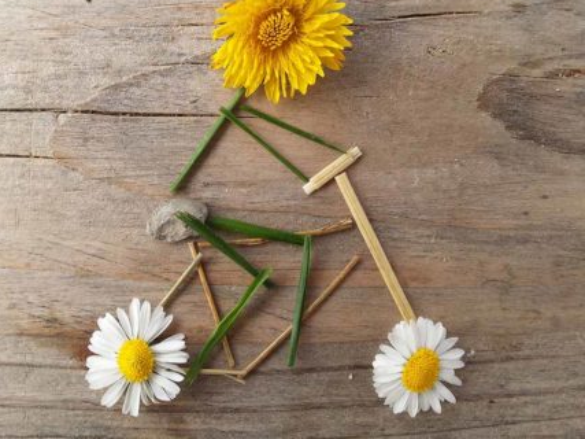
Q1. How far is the green grass blade at x=300, y=299 from where the picture was taken?
(a) 12.8 cm
(b) 22.1 cm
A1. b

Q2. What's the 3D distance the small wooden stick at x=311, y=232 to the yellow flower head at x=281, y=32?
(a) 1.2 cm
(b) 4.4 cm
(c) 0.6 cm
(d) 2.3 cm
A2. b

Q3. Quick one: depth of the white daisy flower at x=136, y=357?
(a) 21.6 cm
(b) 42.6 cm
A3. a

